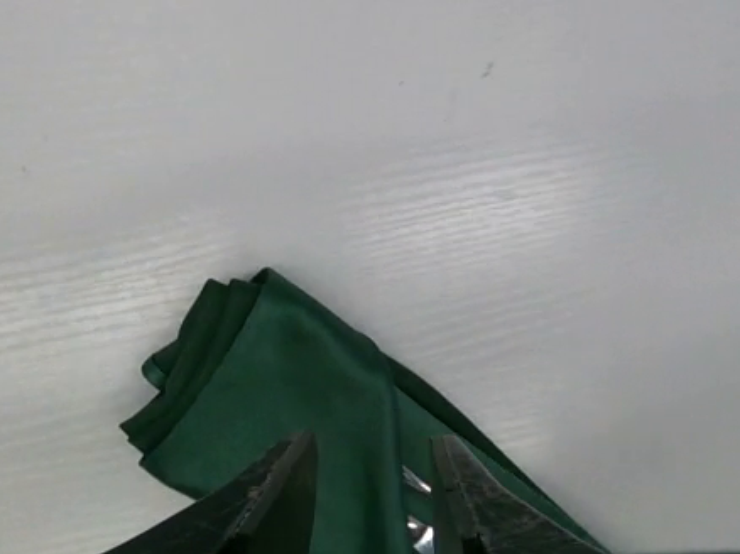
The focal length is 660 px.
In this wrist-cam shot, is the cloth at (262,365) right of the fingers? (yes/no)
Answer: no
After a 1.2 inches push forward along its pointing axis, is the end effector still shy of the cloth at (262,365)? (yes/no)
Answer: yes
